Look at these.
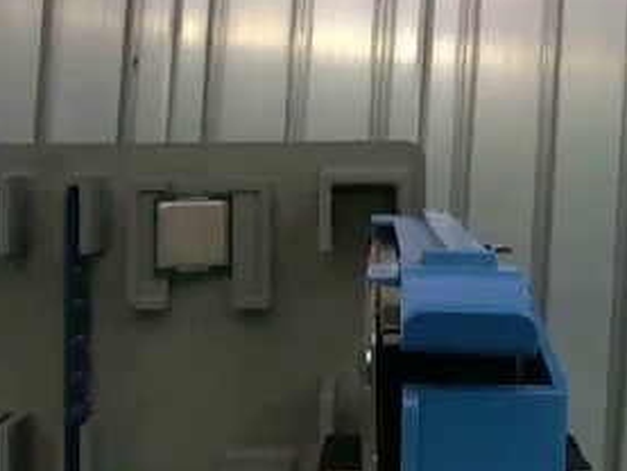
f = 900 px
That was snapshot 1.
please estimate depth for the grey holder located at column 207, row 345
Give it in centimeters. About 41.5cm
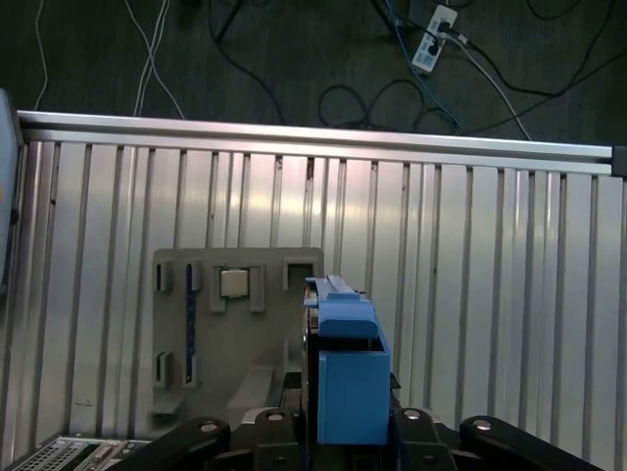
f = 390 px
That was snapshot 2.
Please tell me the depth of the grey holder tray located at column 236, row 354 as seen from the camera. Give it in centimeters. About 46.8cm
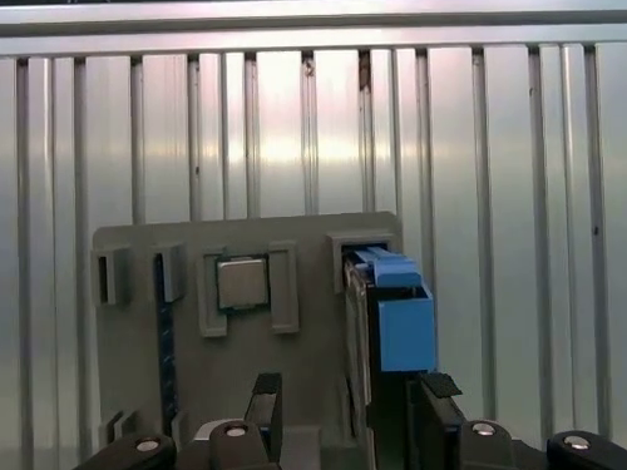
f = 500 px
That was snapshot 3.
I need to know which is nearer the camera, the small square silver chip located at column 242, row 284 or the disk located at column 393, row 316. The disk
